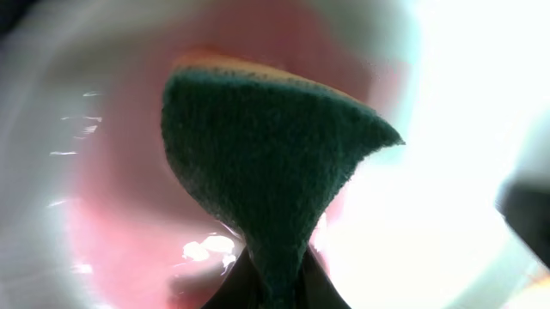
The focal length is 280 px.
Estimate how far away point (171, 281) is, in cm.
11.0
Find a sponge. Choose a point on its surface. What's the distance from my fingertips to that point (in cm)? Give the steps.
Where the fingertips would meet: pixel (274, 253), depth ≈ 9.5 cm
Sponge: pixel (270, 136), depth ≈ 6.9 cm
Forward = object depth − fingertip depth = 6.9 − 9.5 = -2.6 cm
Right of the fingertips ≈ -0.1 cm
Down from the fingertips ≈ -3.8 cm
Distance = √(forward² + right² + down²) = √((-2.6)² + (-0.1)² + (-3.8)²) = 4.6 cm
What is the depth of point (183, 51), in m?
0.080
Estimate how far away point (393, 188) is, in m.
0.103
